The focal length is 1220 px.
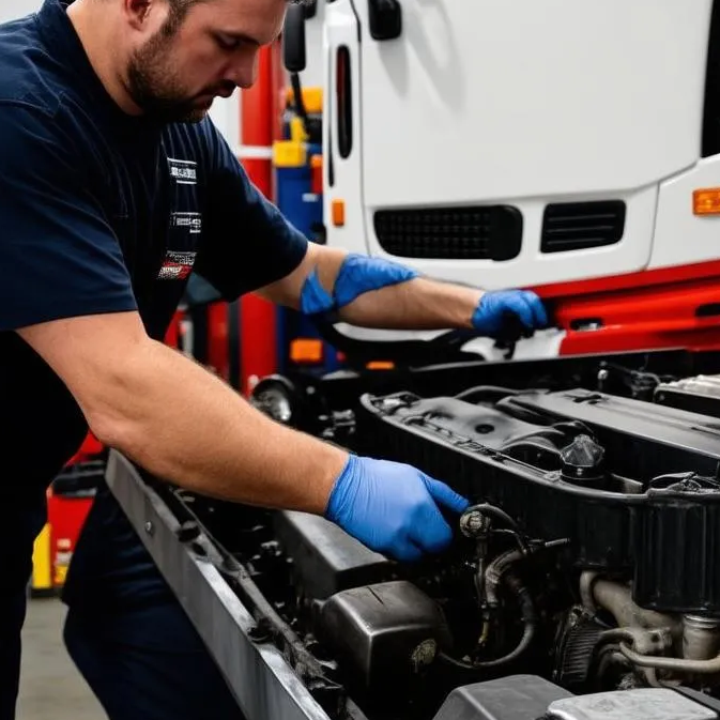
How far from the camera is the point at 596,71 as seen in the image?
2.69 metres

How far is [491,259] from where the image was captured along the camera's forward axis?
3032 mm

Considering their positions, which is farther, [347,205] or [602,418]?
[347,205]

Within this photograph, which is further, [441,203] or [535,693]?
[441,203]

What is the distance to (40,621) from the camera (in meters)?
4.39

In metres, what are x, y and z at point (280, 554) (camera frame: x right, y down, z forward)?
(-0.14, 0.35, 2.18)

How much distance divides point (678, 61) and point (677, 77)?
1.3 inches

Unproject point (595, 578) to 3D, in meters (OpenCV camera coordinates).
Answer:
(0.29, 0.27, 1.51)

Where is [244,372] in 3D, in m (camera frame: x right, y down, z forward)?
(-0.65, 0.07, 6.88)

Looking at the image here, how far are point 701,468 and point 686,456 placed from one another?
0.04m

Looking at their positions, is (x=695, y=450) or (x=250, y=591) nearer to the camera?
(x=695, y=450)

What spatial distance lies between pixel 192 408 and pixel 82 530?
1.13m

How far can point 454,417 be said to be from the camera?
1975 millimetres

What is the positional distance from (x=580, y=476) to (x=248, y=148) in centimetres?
568

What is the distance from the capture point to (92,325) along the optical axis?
155 cm

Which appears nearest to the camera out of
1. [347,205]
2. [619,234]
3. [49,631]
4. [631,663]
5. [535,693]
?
[535,693]

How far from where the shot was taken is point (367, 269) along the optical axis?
8.16ft

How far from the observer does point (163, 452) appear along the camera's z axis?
1559 mm

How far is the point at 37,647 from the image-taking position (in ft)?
13.4

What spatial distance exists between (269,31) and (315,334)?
196 inches

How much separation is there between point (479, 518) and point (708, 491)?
35cm

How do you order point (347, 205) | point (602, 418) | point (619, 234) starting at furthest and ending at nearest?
point (347, 205)
point (619, 234)
point (602, 418)

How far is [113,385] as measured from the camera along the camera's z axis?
1.55m
